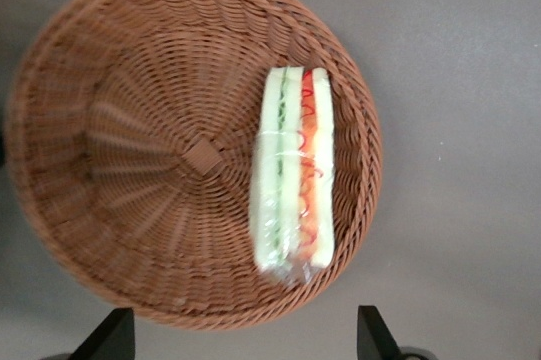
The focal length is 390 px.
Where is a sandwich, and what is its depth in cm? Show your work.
Position in the image: (296, 170)
Endpoints: (292, 67), (292, 286)
Size in pixels = 286 - 67 = 219 px
Physical size ≈ 15.3 cm
Distance = focal length × physical size / size in pixels = 390 × 15.3 / 219 = 27.2 cm
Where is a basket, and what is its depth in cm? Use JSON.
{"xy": [139, 164], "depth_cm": 34.3}
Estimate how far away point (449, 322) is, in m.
0.391
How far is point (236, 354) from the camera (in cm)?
40.9
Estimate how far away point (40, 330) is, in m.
0.410
